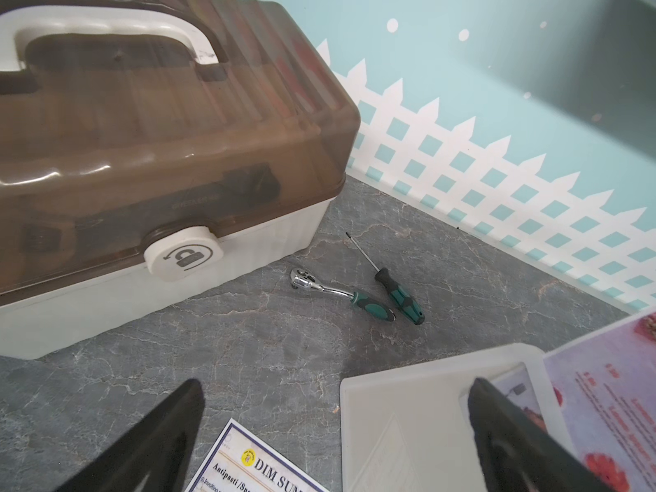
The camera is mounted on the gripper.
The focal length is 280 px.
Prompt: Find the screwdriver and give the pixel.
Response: 387,276

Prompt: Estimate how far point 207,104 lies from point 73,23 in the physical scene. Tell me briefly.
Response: approx 99 millimeters

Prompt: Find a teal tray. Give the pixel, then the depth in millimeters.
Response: I can't tell, because I don't see any teal tray.

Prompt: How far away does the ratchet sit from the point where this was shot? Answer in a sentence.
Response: The depth is 373 millimeters.

